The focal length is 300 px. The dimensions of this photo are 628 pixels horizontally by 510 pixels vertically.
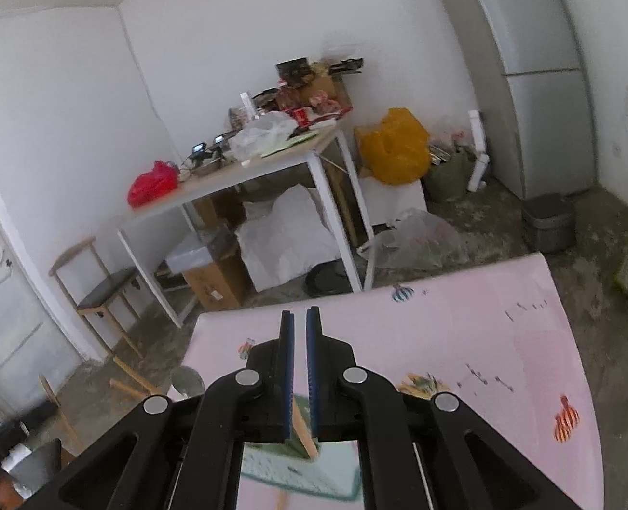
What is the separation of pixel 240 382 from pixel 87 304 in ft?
5.69

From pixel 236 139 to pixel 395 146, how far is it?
0.91m

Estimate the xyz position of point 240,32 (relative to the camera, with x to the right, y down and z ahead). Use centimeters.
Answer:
(-52.0, -164.9, 170.3)

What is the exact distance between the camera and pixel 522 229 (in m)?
1.15

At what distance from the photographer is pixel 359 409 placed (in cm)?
7.2

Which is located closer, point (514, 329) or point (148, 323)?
point (514, 329)

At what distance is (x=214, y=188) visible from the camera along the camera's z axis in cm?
99.9

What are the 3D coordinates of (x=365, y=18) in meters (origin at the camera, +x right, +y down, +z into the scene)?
(0.369, -1.559, 1.493)

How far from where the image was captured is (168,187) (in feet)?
4.03

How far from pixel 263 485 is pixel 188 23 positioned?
2.75 m

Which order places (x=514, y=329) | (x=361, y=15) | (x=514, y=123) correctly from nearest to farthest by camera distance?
(x=514, y=329) → (x=514, y=123) → (x=361, y=15)

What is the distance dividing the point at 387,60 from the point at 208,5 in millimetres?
1472

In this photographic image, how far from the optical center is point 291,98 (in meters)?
1.25

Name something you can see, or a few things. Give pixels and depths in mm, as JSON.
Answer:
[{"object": "chair", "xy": [108, 290], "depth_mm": 1345}, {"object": "white side table", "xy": [268, 169], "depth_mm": 914}, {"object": "basket", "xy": [301, 474], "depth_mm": 220}, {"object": "pink table", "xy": [470, 329], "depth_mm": 383}]

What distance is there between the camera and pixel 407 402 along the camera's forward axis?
7.0 centimetres

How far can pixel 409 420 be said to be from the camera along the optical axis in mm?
66

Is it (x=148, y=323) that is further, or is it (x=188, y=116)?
(x=188, y=116)

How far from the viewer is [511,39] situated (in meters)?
0.93
